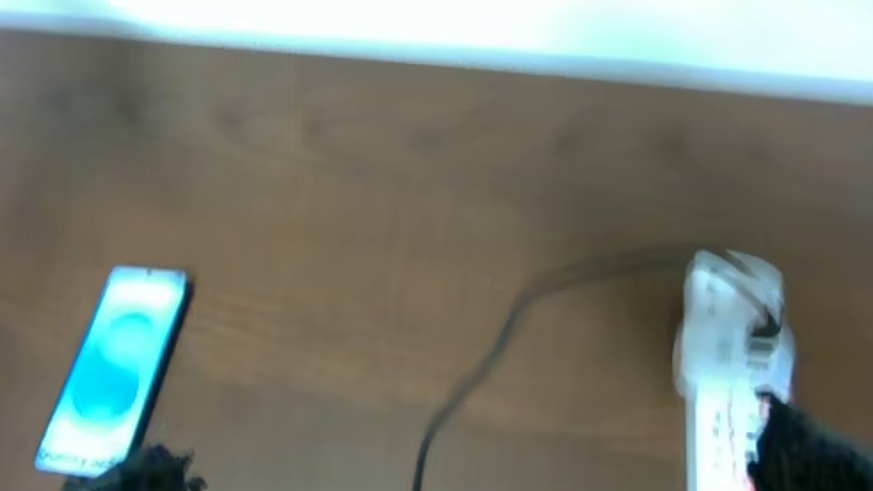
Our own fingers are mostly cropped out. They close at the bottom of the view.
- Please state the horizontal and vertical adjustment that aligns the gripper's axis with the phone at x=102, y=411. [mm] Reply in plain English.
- The gripper should go 264 mm left and 212 mm down.
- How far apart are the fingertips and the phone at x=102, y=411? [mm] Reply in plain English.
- Estimated at 439 mm.
